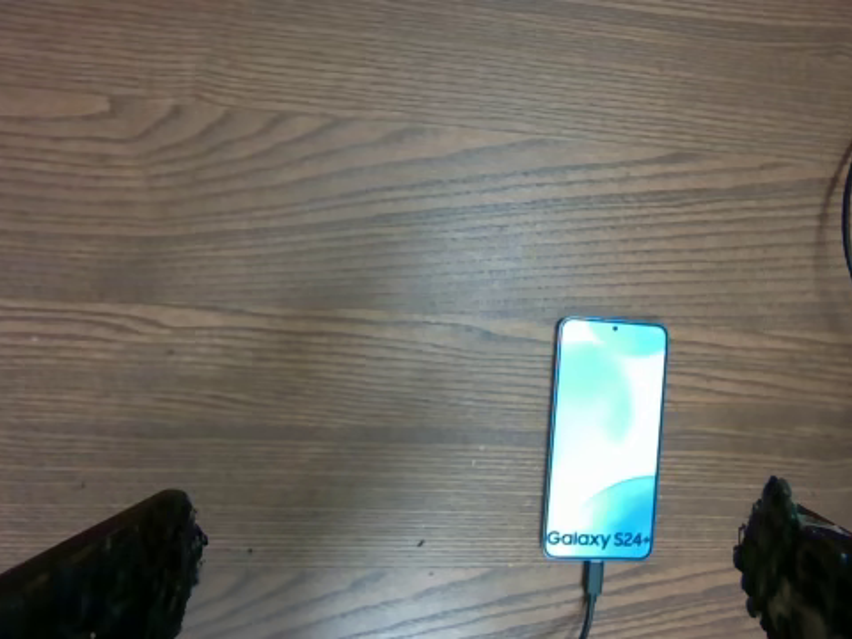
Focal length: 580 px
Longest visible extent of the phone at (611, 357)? 156 mm
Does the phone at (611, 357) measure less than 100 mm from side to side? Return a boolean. True
